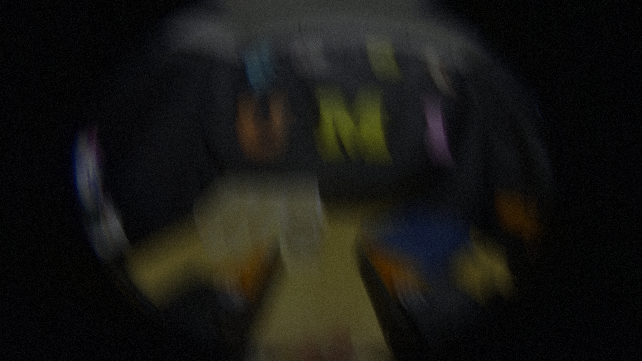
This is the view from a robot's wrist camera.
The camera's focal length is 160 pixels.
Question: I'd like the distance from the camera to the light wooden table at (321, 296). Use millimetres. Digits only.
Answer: 246

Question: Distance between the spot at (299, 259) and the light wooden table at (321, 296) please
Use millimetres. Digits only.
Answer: 132

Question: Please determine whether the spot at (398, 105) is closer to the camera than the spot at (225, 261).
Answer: no

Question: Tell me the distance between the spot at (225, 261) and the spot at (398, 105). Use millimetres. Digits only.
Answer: 993

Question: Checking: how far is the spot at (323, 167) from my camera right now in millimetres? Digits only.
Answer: 749

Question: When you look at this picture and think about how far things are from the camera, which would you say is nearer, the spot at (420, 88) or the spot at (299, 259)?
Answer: spot at (299, 259)

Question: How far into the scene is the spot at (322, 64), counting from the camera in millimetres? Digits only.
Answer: 657

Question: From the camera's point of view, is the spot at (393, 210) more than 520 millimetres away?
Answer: yes

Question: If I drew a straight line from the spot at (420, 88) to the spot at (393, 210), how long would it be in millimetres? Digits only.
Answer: 781

